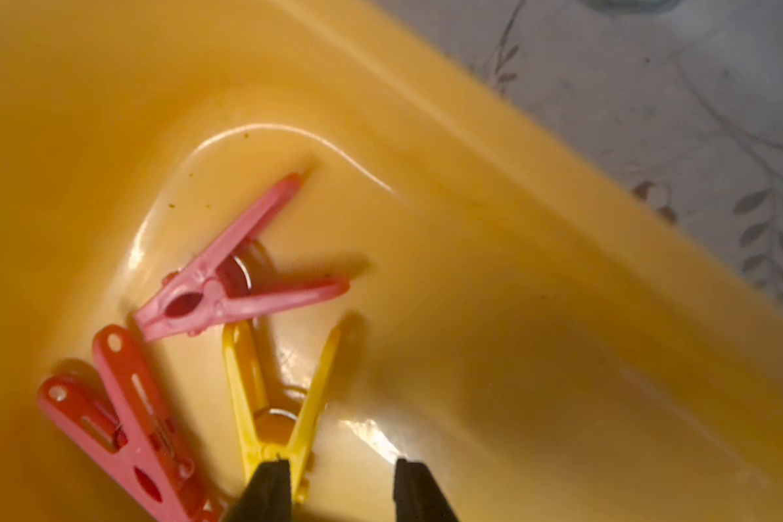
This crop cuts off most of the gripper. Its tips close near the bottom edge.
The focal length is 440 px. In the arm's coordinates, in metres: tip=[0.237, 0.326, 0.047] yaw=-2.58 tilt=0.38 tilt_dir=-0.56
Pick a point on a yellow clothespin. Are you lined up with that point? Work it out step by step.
Yellow clothespin: at (311, 415)
Spot straight below the gripper: (359, 423)
Error right in the picture ≈ -0.011 m
Error up in the picture ≈ 0.006 m
Picture right, in the arm's axes = (cos(yaw), sin(yaw)) = (cos(-2.58), sin(-2.58)) = (-0.846, -0.533)
Picture up, in the arm's axes = (-sin(yaw), cos(yaw)) = (0.533, -0.846)
Move = error right × picture right + error up × picture up = -0.011 × (-0.846, -0.533) + 0.006 × (0.533, -0.846) = (0.013, 0.001) m
New position = tip + move = (0.237, 0.326) + (0.013, 0.001) = (0.250, 0.327) m
Distance to move = √(0.013² + 0.001²) = 0.013 m
Lined up (within 0.02 m)? 0.013 < 0.02, so yes
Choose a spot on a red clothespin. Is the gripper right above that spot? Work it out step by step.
Red clothespin: at (125, 432)
Spot straight below the gripper: (359, 423)
Error right in the picture ≈ -0.063 m
Error up in the picture ≈ -0.003 m
Picture right, in the arm's axes = (cos(yaw), sin(yaw)) = (cos(-2.58), sin(-2.58)) = (-0.846, -0.533)
Picture up, in the arm's axes = (-sin(yaw), cos(yaw)) = (0.533, -0.846)
Move = error right × picture right + error up × picture up = -0.063 × (-0.846, -0.533) + (-0.003) × (0.533, -0.846) = (0.052, 0.036) m
New position = tip + move = (0.237, 0.326) + (0.052, 0.036) = (0.289, 0.362) m
Distance to move = √(0.052² + 0.036²) = 0.063 m
Lined up (within 0.02 m)? 0.063 ≥ 0.02, so no
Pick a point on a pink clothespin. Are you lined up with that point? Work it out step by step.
Pink clothespin: at (230, 294)
Spot straight below the gripper: (359, 423)
Error right in the picture ≈ -0.031 m
Error up in the picture ≈ 0.035 m
Picture right, in the arm's axes = (cos(yaw), sin(yaw)) = (cos(-2.58), sin(-2.58)) = (-0.846, -0.533)
Picture up, in the arm's axes = (-sin(yaw), cos(yaw)) = (0.533, -0.846)
Move = error right × picture right + error up × picture up = -0.031 × (-0.846, -0.533) + 0.035 × (0.533, -0.846) = (0.045, -0.013) m
New position = tip + move = (0.237, 0.326) + (0.045, -0.013) = (0.282, 0.313) m
Distance to move = √(0.045² + (-0.013)²) = 0.047 m
Lined up (within 0.02 m)? 0.047 ≥ 0.02, so no
